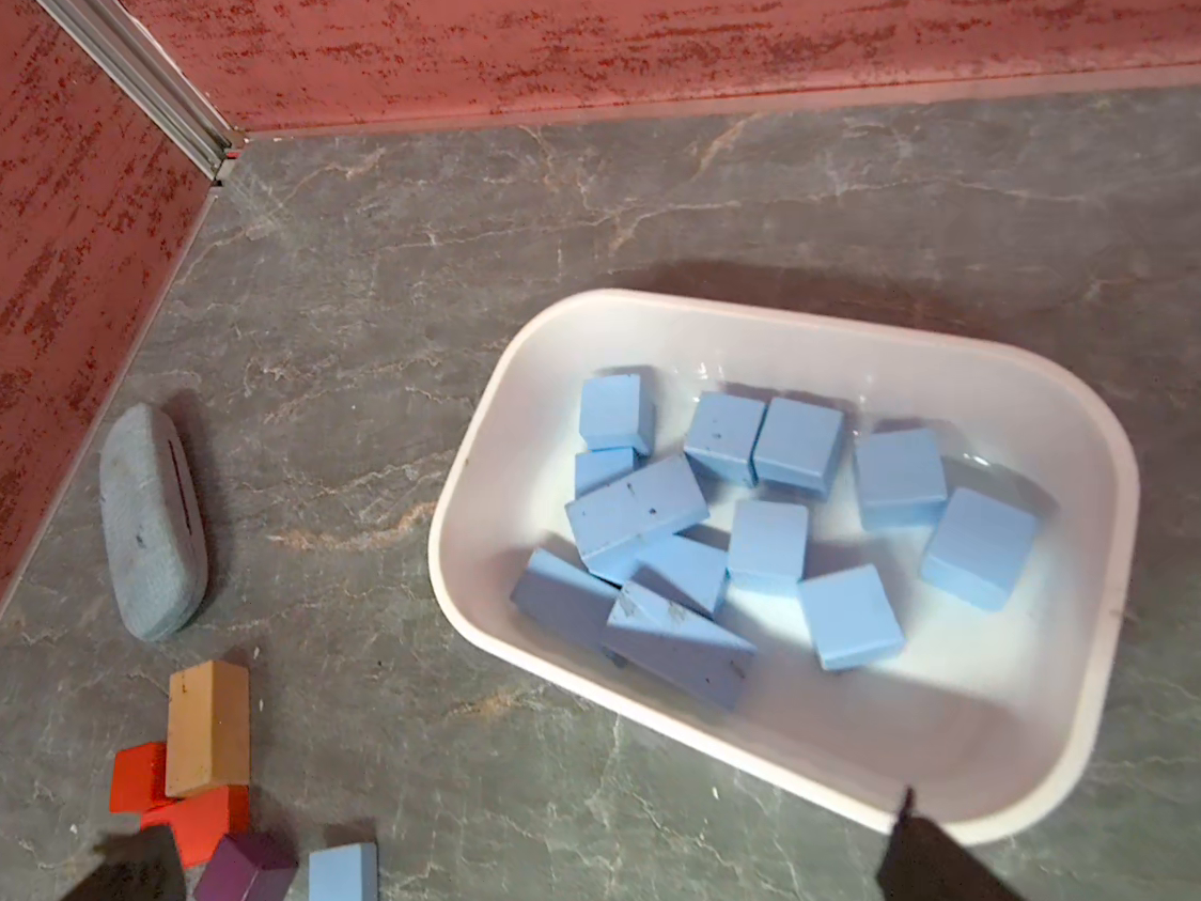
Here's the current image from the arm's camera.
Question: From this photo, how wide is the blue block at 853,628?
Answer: 3.0 centimeters

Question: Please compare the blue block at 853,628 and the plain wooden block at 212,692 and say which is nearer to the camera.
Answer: The blue block

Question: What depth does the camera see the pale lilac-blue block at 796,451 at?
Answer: 30.7 centimeters

